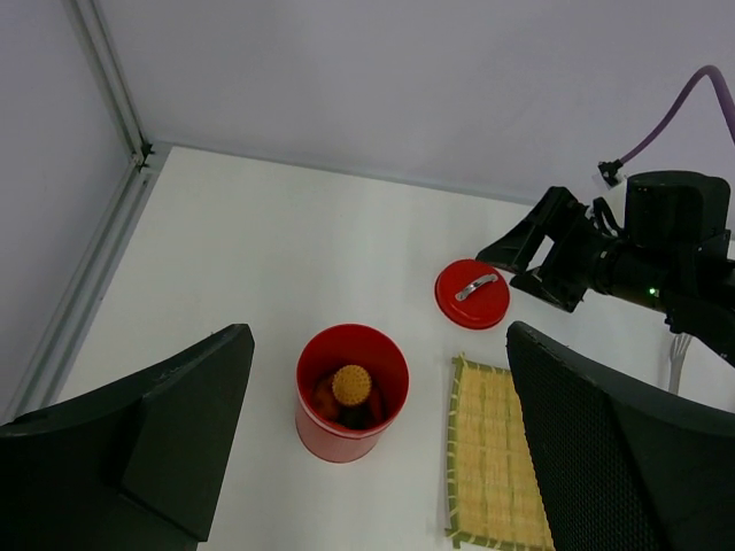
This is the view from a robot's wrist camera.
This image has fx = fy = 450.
Depth estimate for the spot at pixel <588, 479>, please. Report lengths in metres. ~0.091 m.
What's the camera depth reading for the food at <351, 386> in metres? ~0.512 m.
The spot at pixel <256, 239> or the spot at pixel <372, 33>: which one is nearer the camera? The spot at pixel <372, 33>.
I need to know if the spot at pixel <632, 491> is closer than 0.2 m to the camera. (yes/no) Yes.
nearer the camera? the spot at pixel <510, 450> or the spot at pixel <425, 290> The spot at pixel <510, 450>.
Is the spot at pixel <125, 280> less than 0.39 m away from where the picture was taken? (yes/no) No.
